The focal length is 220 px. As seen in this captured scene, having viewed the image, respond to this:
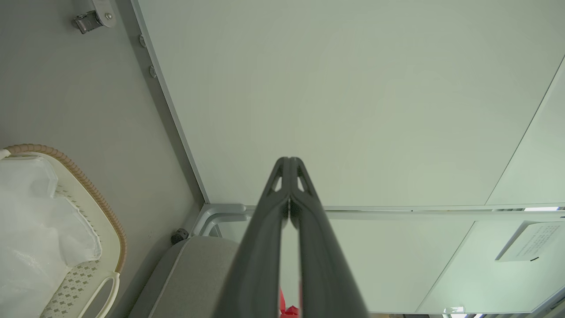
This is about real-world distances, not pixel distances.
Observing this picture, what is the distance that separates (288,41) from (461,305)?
1.798 meters

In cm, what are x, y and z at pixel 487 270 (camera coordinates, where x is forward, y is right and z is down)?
(103.7, 104.5, 60.7)

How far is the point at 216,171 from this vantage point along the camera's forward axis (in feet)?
2.755

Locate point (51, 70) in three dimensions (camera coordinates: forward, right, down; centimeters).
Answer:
(41.3, -47.7, -16.8)

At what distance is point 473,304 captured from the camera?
1.243 meters

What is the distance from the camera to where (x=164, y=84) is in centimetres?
66.2

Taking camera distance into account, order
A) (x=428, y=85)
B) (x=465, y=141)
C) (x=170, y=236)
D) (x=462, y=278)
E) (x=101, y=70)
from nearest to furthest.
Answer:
(x=101, y=70) < (x=428, y=85) < (x=465, y=141) < (x=170, y=236) < (x=462, y=278)

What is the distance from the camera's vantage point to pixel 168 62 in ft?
2.046

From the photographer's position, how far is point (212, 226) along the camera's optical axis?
0.971 metres

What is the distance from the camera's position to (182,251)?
2.253 feet

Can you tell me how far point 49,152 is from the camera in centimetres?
29.4

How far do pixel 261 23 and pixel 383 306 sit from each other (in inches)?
66.66

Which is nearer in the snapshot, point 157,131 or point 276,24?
point 276,24

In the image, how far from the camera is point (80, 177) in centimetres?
34.2

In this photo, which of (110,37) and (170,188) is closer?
(110,37)

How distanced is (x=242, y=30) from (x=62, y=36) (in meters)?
0.401

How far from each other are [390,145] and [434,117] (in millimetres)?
150

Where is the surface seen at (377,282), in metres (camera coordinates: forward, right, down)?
(1.180, 0.530, 0.733)

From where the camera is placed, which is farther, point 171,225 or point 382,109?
point 171,225

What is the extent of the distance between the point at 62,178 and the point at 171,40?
44.2 cm

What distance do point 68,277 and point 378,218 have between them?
968mm

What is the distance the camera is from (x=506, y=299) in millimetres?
1183

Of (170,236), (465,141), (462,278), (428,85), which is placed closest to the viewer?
(428,85)
